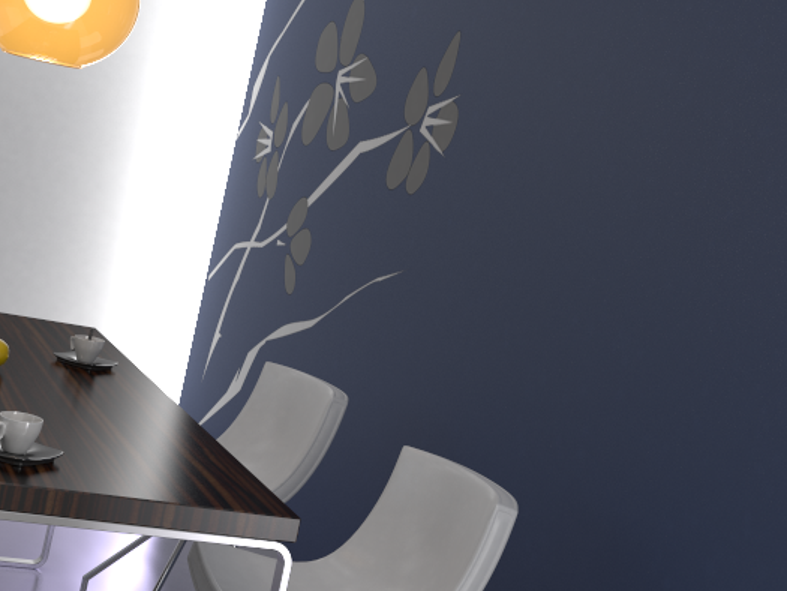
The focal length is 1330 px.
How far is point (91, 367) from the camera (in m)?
3.60
